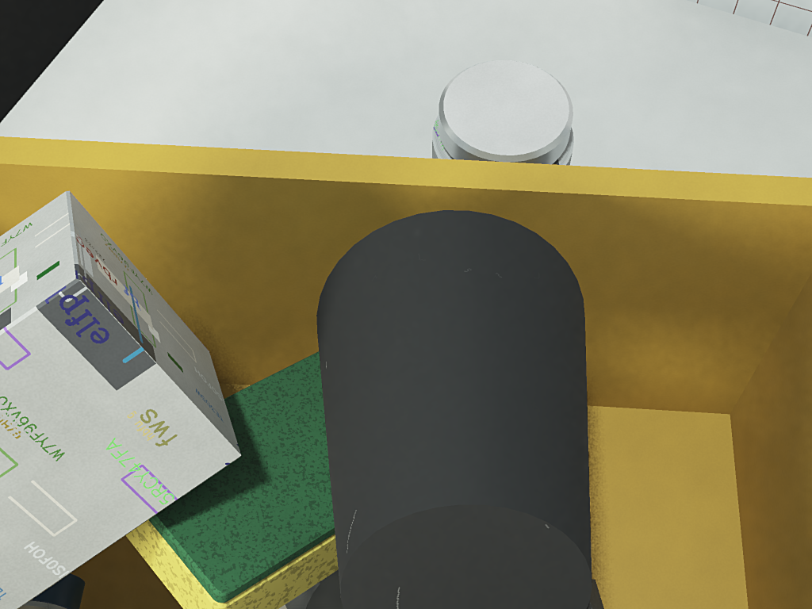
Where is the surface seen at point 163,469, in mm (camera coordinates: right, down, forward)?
(-71, 48, 316)

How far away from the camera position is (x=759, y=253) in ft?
1.32

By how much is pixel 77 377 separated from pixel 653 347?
10.42 inches

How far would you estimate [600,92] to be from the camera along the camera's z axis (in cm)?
63.1

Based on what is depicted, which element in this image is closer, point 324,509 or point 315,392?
point 324,509

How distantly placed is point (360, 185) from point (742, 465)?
232mm

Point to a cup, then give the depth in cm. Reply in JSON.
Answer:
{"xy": [457, 418], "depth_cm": 27.4}

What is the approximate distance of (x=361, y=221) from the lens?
40.5 centimetres

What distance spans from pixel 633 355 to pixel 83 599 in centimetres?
26.6

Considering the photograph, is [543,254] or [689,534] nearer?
[543,254]

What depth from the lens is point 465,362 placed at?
11.39 inches

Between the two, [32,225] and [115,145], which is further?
[115,145]

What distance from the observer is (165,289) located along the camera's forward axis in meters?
0.46

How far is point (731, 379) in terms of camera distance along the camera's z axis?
489 mm

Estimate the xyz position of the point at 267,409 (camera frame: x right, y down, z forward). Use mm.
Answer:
(-49, 38, 385)

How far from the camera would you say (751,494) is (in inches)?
18.73

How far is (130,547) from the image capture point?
0.49 m
